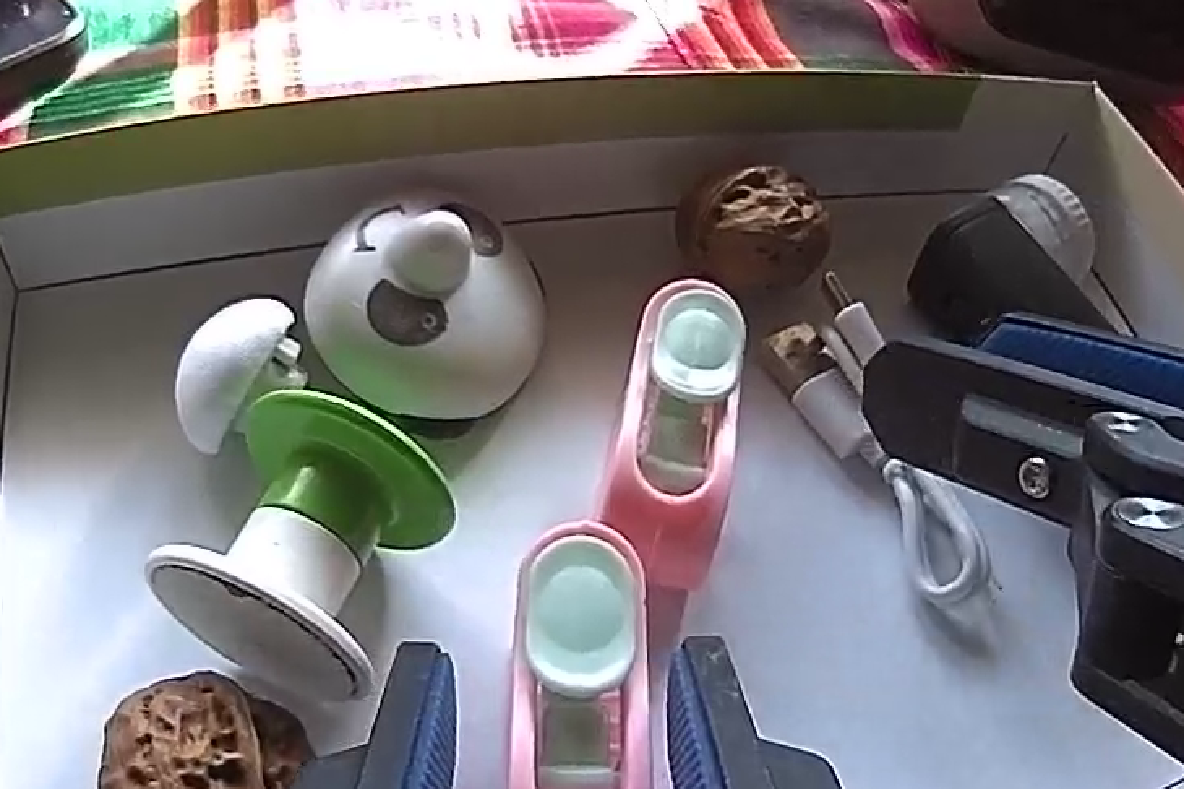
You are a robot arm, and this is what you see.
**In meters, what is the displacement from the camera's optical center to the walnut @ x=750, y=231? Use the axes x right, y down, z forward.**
(0.034, -0.032, 0.171)

